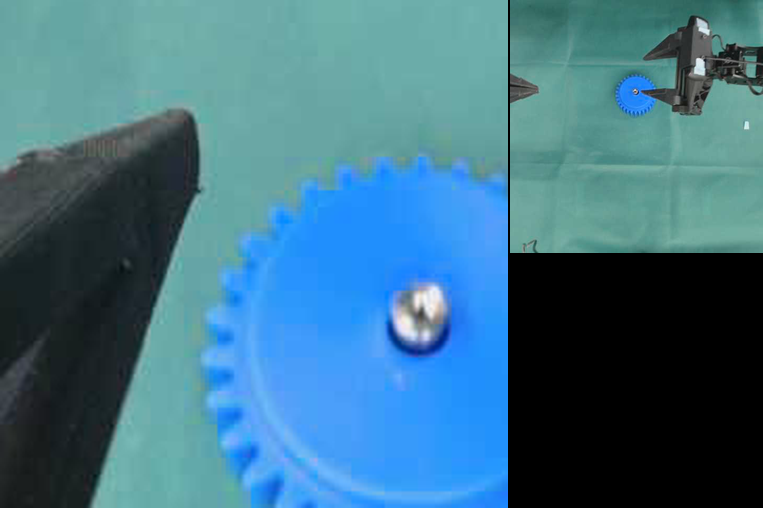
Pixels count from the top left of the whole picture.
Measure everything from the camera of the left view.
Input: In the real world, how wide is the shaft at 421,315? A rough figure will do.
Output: 0.01 m.
